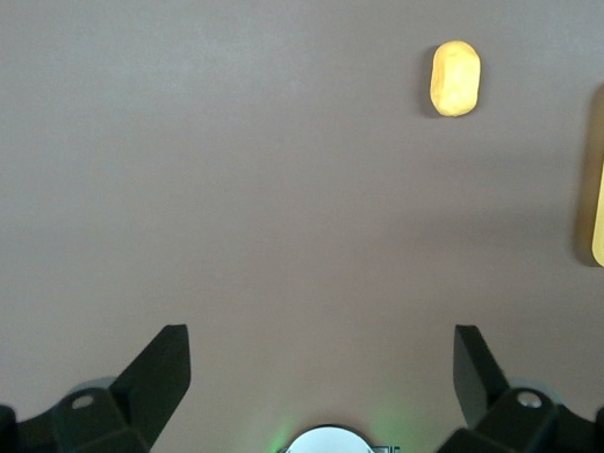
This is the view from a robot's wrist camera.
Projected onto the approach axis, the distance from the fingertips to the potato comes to 37 cm.
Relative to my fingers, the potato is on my right.
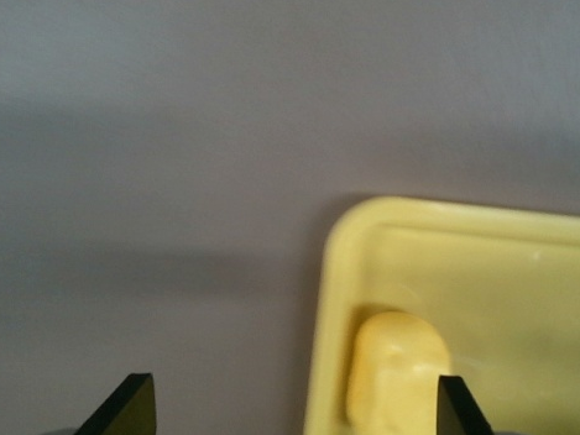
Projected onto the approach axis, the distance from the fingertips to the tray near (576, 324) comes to 13 cm.
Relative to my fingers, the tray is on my right.
